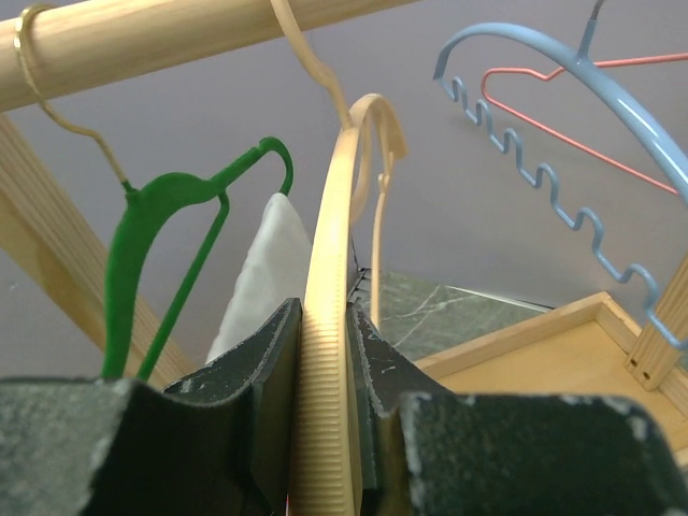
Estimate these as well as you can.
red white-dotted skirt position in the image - no red white-dotted skirt visible
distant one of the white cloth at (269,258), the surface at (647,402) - the surface at (647,402)
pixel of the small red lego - not in this picture
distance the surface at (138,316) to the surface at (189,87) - 0.237 m
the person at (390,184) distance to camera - no person in view
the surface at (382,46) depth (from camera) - 0.507 m
